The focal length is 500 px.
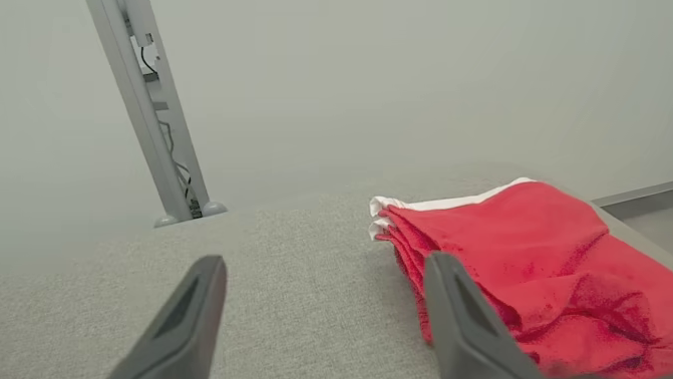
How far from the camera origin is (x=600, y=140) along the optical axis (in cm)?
89.7

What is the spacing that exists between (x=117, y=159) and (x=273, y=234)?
0.406 meters

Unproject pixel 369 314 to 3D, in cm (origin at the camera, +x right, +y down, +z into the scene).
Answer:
(2.0, 7.7, 30.3)

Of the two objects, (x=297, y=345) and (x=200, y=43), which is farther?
(x=200, y=43)

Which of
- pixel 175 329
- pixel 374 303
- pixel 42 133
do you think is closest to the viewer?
pixel 175 329

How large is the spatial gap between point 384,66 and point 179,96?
30.3 centimetres

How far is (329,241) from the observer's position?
0.393 meters

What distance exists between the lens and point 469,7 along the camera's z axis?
748mm

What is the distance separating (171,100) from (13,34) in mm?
206

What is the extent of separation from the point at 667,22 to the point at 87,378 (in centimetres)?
95.3

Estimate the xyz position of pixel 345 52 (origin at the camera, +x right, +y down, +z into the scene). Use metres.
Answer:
(0.011, -0.198, 0.733)

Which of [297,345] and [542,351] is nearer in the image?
[542,351]

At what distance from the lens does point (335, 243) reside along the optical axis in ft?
1.273

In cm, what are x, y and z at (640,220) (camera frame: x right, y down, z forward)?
(59.6, 6.1, 98.8)

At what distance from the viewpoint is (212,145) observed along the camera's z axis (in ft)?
2.462

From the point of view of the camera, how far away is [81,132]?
68.9cm

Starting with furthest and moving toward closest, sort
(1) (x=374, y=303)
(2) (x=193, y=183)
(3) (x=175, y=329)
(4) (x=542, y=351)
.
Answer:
(2) (x=193, y=183), (1) (x=374, y=303), (4) (x=542, y=351), (3) (x=175, y=329)

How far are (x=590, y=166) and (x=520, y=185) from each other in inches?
25.60

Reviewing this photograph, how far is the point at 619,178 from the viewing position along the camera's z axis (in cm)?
94.2

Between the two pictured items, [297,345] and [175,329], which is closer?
[175,329]

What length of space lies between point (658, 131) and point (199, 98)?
0.803 meters

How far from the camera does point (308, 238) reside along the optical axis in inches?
15.90

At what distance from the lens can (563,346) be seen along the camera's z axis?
8.53 inches
